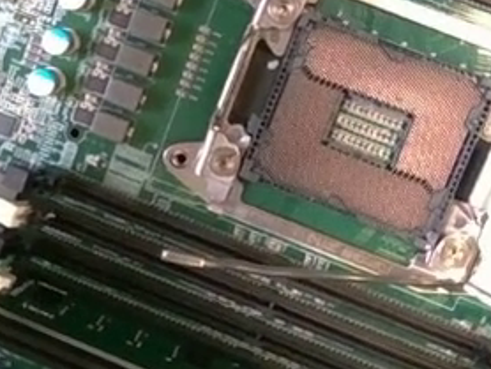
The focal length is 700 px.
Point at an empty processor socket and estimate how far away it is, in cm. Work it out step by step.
Location: (366, 122)
Opposite edges: (268, 92), (465, 165)
Size in pixels = sqrt((465 - 268)**2 + (165 - 92)**2) = 210 px
True size ~ 5.9 cm
Distance from the camera = focal length * true size / size in pixels = 700 * 5.9 / 210 = 19.7 cm
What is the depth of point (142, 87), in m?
0.201
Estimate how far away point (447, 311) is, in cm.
20.2
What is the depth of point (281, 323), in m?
0.207
